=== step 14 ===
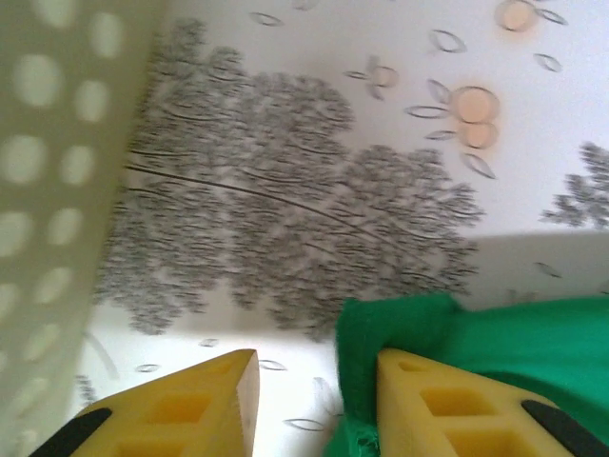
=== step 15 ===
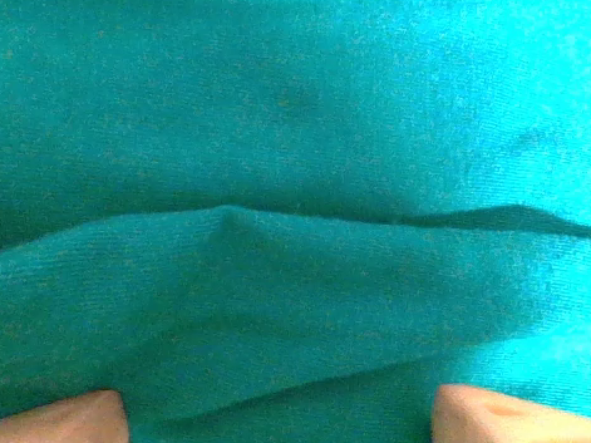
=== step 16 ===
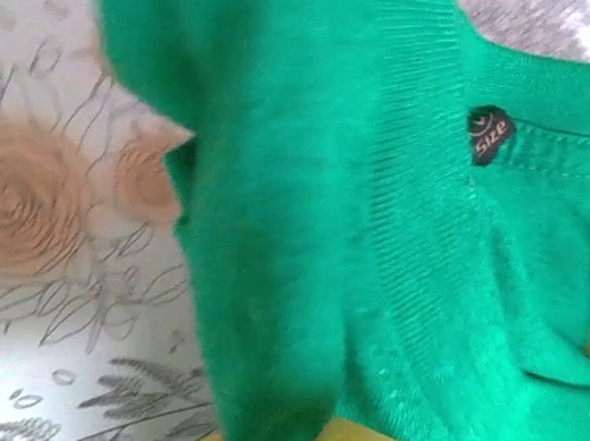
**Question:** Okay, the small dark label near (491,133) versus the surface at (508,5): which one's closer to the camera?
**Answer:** the small dark label near (491,133)

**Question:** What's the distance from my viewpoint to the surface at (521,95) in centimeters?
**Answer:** 13.8 cm

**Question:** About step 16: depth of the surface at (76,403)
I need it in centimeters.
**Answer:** 15.8 cm

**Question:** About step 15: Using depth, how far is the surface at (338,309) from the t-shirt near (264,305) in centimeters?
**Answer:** 1.3 cm

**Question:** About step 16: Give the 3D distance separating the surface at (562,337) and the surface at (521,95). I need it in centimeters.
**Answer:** 6.6 cm

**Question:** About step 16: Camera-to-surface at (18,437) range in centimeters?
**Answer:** 14.8 cm

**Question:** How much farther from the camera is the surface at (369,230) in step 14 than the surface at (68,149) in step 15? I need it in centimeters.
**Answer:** 2.0 cm

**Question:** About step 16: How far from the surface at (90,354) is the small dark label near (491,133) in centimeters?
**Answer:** 11.5 cm

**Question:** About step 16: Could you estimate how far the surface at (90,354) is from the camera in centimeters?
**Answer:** 16.2 cm

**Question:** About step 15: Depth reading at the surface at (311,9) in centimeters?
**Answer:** 9.1 cm

